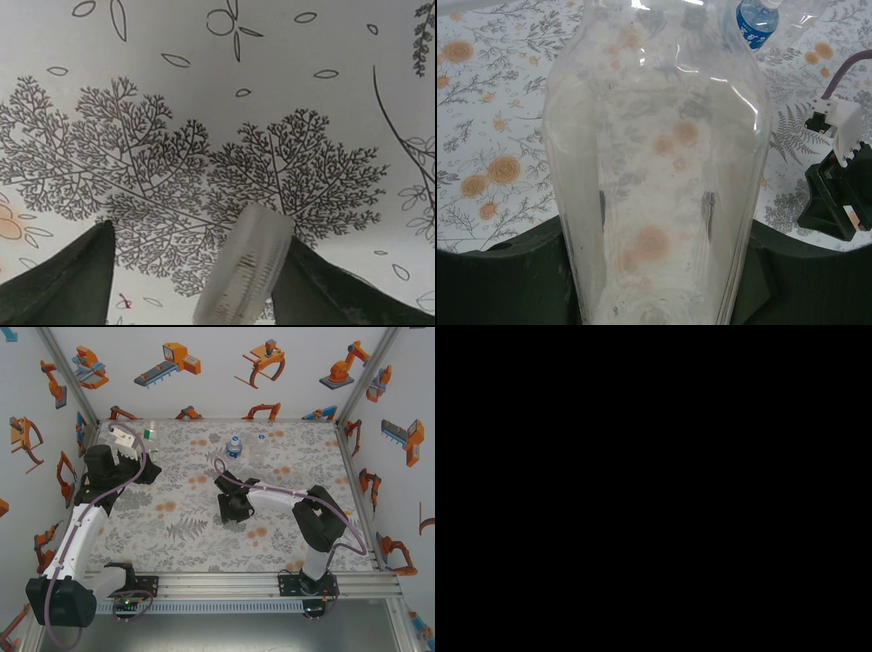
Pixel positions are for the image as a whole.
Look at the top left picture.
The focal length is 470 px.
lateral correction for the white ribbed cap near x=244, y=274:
Right.
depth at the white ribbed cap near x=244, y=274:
0.12 m.
